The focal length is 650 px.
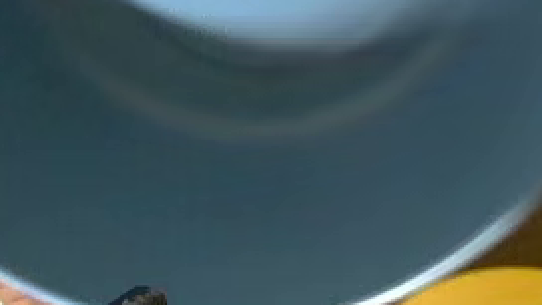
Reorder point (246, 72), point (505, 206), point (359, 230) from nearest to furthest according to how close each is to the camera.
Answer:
point (505, 206)
point (359, 230)
point (246, 72)

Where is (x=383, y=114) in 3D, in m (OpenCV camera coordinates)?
(0.029, -0.010, 0.160)

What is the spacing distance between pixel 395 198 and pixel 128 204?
0.06m

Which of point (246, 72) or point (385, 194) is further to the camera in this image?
point (246, 72)

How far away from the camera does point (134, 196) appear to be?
0.16 m

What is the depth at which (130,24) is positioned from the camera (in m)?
0.18

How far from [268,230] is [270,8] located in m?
0.06

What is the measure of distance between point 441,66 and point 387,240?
0.05 m

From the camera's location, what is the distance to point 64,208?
15.4 centimetres

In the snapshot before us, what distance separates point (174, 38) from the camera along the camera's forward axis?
178mm

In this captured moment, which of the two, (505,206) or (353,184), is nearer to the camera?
(505,206)

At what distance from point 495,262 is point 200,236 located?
8.2 centimetres

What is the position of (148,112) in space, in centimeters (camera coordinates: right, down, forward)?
(-3.2, -1.1, 17.9)

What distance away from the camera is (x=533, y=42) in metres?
0.12

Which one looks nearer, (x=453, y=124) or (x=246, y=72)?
(x=453, y=124)

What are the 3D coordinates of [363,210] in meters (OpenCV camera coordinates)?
(0.020, 0.012, 0.137)

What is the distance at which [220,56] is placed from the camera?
176mm

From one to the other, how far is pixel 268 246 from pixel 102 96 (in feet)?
0.22

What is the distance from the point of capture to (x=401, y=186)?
136 millimetres

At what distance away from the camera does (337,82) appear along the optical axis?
168mm

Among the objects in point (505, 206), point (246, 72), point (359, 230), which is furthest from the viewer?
point (246, 72)

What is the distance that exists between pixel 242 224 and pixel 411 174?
4.0 centimetres

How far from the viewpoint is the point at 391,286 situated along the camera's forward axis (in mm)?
115
